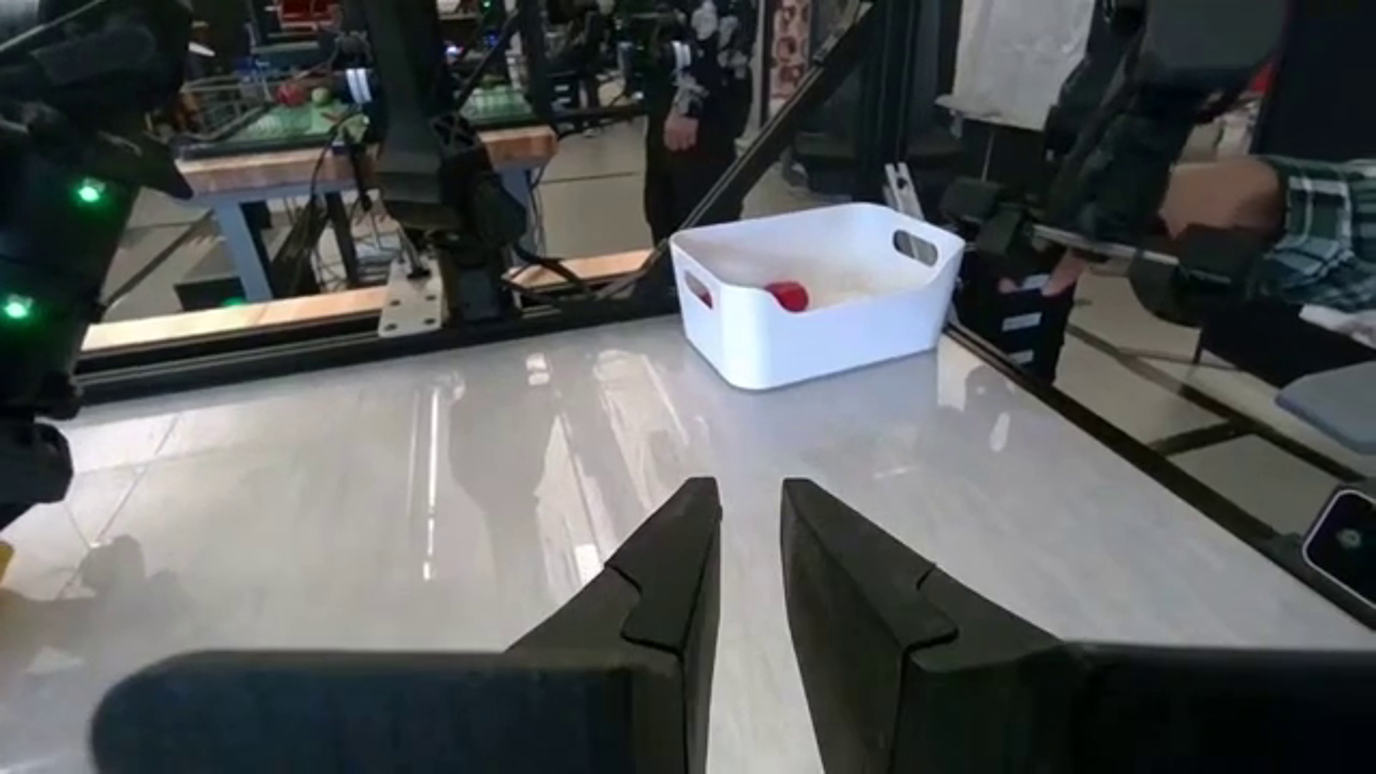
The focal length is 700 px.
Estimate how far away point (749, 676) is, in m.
0.290
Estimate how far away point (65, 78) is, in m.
0.283
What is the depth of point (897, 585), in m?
0.070
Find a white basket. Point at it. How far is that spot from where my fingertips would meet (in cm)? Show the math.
Where the fingertips would meet: at (757, 515), depth ≈ 11.0 cm
White basket: at (871, 321), depth ≈ 48.9 cm
Ahead = object depth - fingertip depth = 48.9 - 11.0 = 37.9 cm
Right of the fingertips ≈ 11.6 cm
Down from the fingertips ≈ -6.9 cm
Total distance = √(ahead² + right² + down²) = √(37.9² + 11.6² + (-6.9)²) = 40.2 cm
